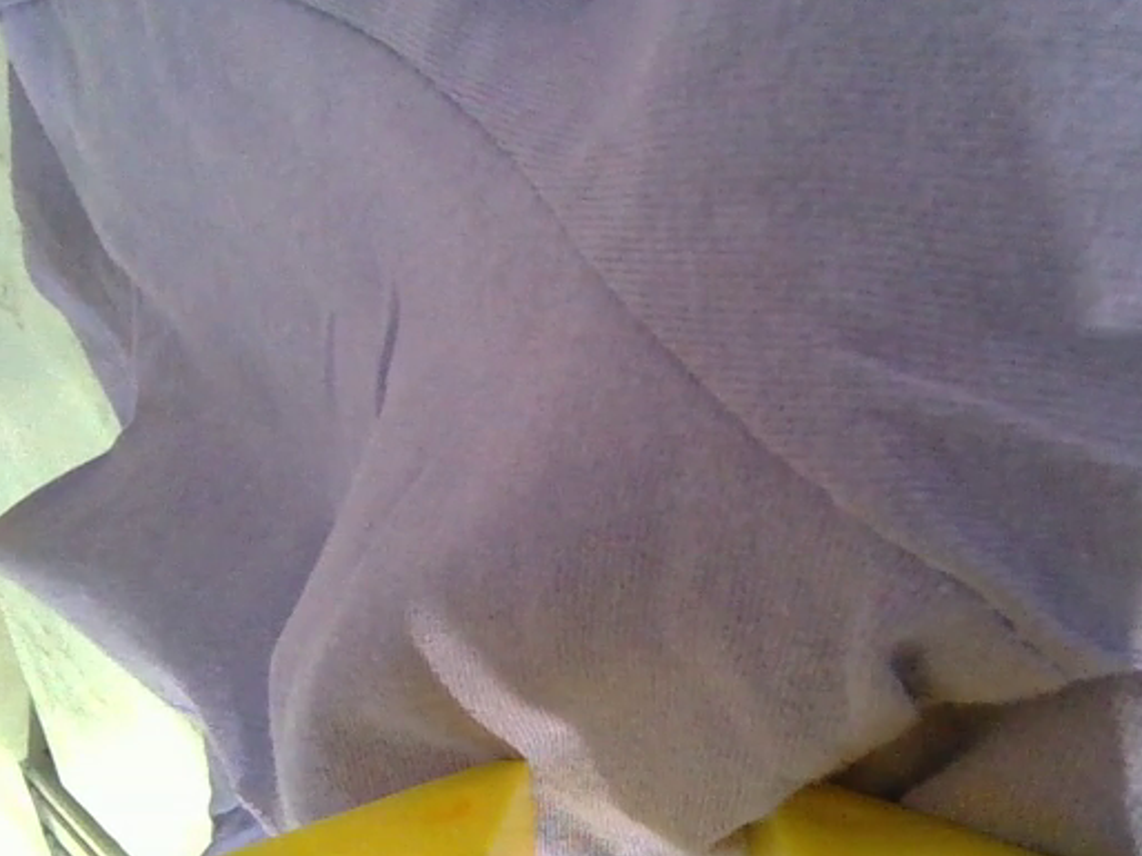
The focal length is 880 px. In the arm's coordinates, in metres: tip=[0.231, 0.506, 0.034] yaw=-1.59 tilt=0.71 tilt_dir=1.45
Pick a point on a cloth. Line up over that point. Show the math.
Cloth: pixel (683, 370)
Going straight down, the gripper lands at: (640, 809)
Gap right in the image ~ 0.007 m
Gap up in the image ~ 0.050 m
Image right, in the arm's axes = (cos(yaw), sin(yaw)) = (cos(-1.59), sin(-1.59)) = (-0.019, -1.000)
Image up, in the arm's axes = (-sin(yaw), cos(yaw)) = (1.000, -0.019)
Move = gap right * image right + gap up * image up = 0.007 * (-0.019, -1.000) + 0.050 * (1.000, -0.019) = (0.050, -0.008) m
Target = tip + move = (0.231, 0.506) + (0.050, -0.008) = (0.281, 0.498) m
Distance to move = sqrt(0.050**2 + (-0.008)**2) = 0.051 m
Lined up before the move (within 0.02 m)? 0.051 >= 0.02, so no
